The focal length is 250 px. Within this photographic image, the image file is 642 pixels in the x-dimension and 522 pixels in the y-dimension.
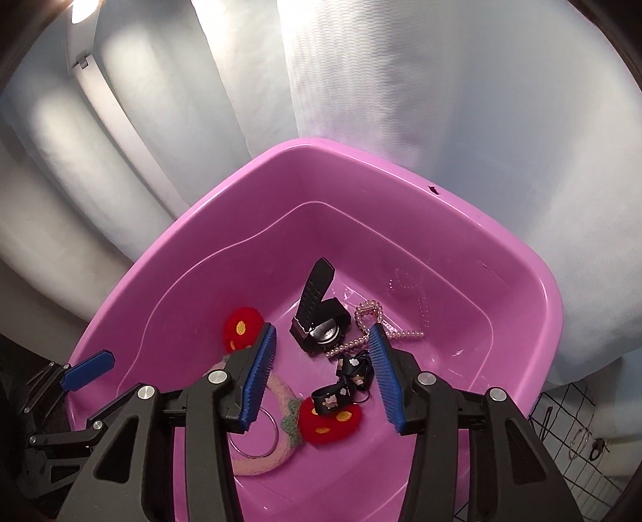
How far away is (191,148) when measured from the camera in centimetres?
28.1

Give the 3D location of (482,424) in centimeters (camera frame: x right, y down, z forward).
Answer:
(5.4, 5.0, 5.9)

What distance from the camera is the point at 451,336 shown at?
210 millimetres

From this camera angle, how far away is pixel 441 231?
0.481 feet

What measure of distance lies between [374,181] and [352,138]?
0.124 ft

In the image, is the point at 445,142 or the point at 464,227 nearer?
the point at 464,227

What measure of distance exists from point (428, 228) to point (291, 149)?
0.420 ft

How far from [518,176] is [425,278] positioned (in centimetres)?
11.9

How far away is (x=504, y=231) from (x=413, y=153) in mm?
77

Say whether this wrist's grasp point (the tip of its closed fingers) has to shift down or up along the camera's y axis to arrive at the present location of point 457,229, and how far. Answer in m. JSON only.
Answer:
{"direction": "up", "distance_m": 0.064}

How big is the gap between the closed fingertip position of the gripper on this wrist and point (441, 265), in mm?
104

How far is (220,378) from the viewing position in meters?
0.07

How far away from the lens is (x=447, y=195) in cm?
13.5

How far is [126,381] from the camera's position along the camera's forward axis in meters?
0.18

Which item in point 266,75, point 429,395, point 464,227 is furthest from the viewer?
point 266,75

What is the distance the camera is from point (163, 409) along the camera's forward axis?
61 millimetres

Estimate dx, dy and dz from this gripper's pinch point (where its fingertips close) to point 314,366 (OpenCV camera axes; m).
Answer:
(-0.010, 0.072, 0.148)

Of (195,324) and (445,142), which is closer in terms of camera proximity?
(445,142)

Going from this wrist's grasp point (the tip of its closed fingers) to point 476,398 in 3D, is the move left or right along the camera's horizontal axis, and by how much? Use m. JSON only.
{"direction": "right", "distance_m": 0.054}

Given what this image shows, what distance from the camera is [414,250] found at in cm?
18.2

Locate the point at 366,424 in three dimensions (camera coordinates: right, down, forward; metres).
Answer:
(0.048, 0.165, 0.233)

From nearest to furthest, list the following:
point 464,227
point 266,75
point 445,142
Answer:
point 464,227 → point 445,142 → point 266,75

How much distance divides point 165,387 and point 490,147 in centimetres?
40.8

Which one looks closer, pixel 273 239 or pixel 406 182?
pixel 406 182

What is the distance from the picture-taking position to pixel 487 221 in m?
0.12

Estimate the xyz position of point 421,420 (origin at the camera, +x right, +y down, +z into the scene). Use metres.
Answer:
(0.030, 0.045, 0.062)

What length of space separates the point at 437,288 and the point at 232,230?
0.600 feet
